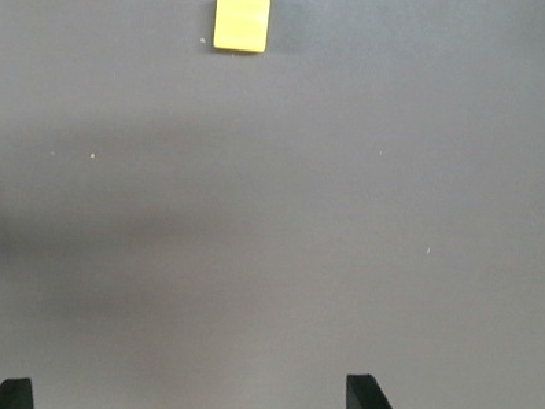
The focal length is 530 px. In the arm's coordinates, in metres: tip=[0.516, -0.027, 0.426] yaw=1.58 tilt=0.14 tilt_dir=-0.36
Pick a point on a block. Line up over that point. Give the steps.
Block: pixel (239, 22)
Where the gripper would land: (231, 151)
Error right in the picture ≈ 0.010 m
Error up in the picture ≈ 0.131 m
Picture right, in the arm's axes = (cos(yaw), sin(yaw)) = (cos(1.58), sin(1.58)) = (-0.009, 1.000)
Picture up, in the arm's axes = (-sin(yaw), cos(yaw)) = (-1.000, -0.009)
Move = error right × picture right + error up × picture up = 0.010 × (-0.009, 1.000) + 0.131 × (-1.000, -0.009) = (-0.131, 0.009) m
Goal = tip + move = (0.516, -0.027) + (-0.131, 0.009) = (0.385, -0.018) m
Distance to move = √((-0.131)² + 0.009²) = 0.131 m
Lined up before moving (within 0.02 m)? 0.131 ≥ 0.02, so no
